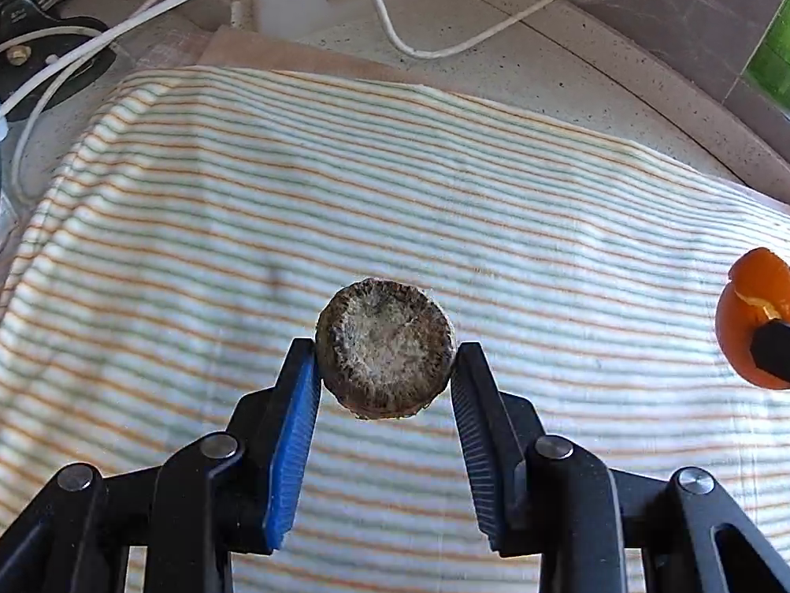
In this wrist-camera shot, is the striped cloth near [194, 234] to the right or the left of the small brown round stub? left
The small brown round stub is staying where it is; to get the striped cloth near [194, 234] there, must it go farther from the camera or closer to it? closer
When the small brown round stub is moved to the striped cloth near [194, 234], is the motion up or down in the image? up
